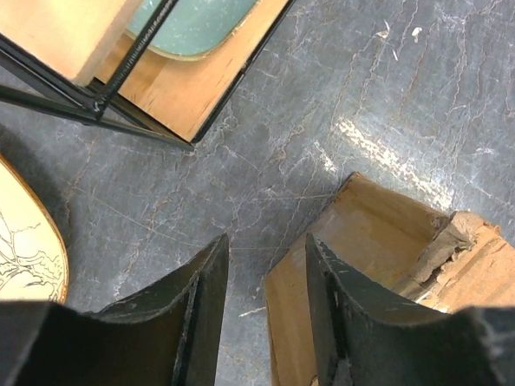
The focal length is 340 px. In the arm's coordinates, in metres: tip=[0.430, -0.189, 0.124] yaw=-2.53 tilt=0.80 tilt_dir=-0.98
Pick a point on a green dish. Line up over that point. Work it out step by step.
Green dish: pixel (205, 16)
Where the gripper would land: (265, 213)
Gap right in the picture ≈ -0.037 m
Gap up in the picture ≈ 0.130 m
Picture right, in the arm's axes = (cos(yaw), sin(yaw)) = (cos(-2.53), sin(-2.53)) = (-0.819, -0.574)
Picture up, in the arm's axes = (-sin(yaw), cos(yaw)) = (0.574, -0.819)
Move = gap right · picture right + gap up · picture up = -0.037 · (-0.819, -0.574) + 0.130 · (0.574, -0.819) = (0.105, -0.085) m
Target = tip + move = (0.430, -0.189) + (0.105, -0.085) = (0.535, -0.274) m
Distance to move = √(0.105² + (-0.085)²) = 0.135 m
Already lined up (within 0.02 m)? 0.135 ≥ 0.02, so no
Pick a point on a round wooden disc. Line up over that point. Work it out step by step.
Round wooden disc: pixel (27, 252)
Where the gripper would land: (265, 213)
Gap right in the picture ≈ -0.170 m
Gap up in the picture ≈ -0.025 m
Picture right, in the arm's axes = (cos(yaw), sin(yaw)) = (cos(-2.53), sin(-2.53)) = (-0.819, -0.574)
Picture up, in the arm's axes = (-sin(yaw), cos(yaw)) = (0.574, -0.819)
Move = gap right · picture right + gap up · picture up = -0.170 · (-0.819, -0.574) + (-0.025) · (0.574, -0.819) = (0.125, 0.118) m
Target = tip + move = (0.430, -0.189) + (0.125, 0.118) = (0.555, -0.071) m
Distance to move = √(0.125² + 0.118²) = 0.172 m
Already lined up (within 0.02 m)? 0.172 ≥ 0.02, so no
